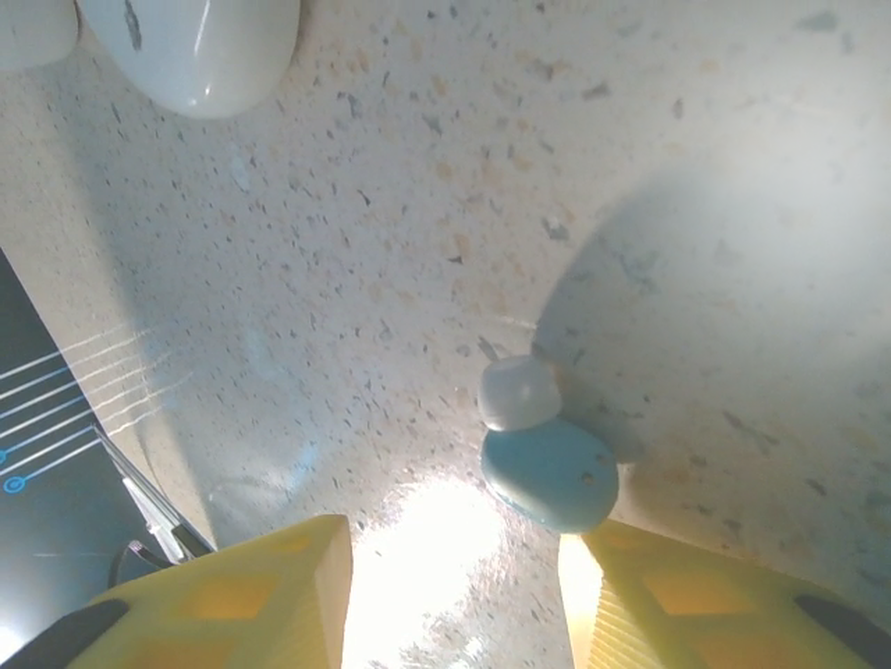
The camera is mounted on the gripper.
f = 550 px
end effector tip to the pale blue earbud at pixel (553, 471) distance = 26 millimetres.
